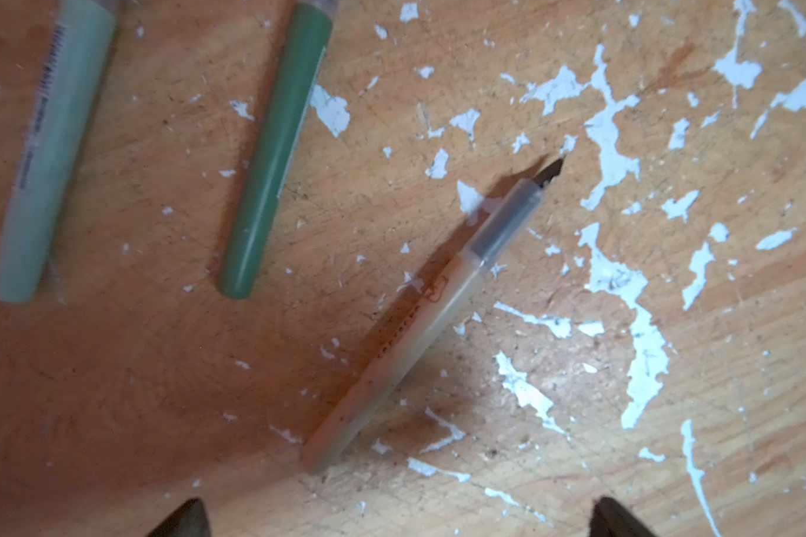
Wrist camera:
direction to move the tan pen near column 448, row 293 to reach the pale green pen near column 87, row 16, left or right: left
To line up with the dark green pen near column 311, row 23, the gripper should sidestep left.
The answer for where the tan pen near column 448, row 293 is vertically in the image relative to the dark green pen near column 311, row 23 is down.
